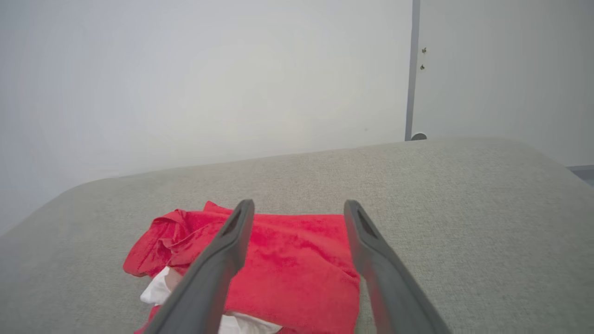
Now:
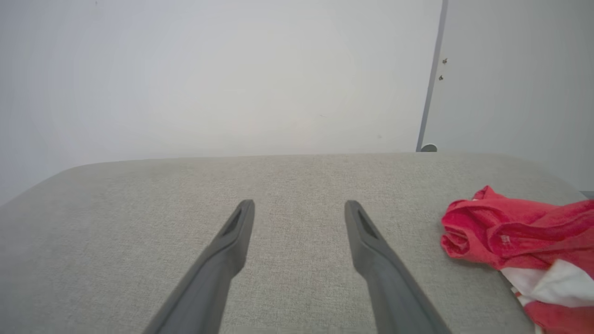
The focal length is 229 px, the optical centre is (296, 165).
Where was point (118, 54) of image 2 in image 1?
[109, 73]
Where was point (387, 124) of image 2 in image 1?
[373, 117]
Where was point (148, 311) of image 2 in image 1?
[147, 309]
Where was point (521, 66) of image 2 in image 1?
[499, 48]
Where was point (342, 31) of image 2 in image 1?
[320, 31]
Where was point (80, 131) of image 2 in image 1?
[80, 150]
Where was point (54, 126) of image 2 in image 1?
[55, 148]
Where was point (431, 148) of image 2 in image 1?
[421, 136]
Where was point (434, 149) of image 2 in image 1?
[423, 137]
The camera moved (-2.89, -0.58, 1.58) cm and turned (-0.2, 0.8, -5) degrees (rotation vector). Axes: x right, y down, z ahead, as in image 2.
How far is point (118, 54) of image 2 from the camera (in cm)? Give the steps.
In image 1: (109, 73)
Lens distortion: too large to triangulate
Depth by eye ~ 58.9 cm
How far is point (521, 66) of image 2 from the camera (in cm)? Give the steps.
In image 1: (499, 48)
Lens distortion: too large to triangulate
Depth by eye ~ 48.6 cm
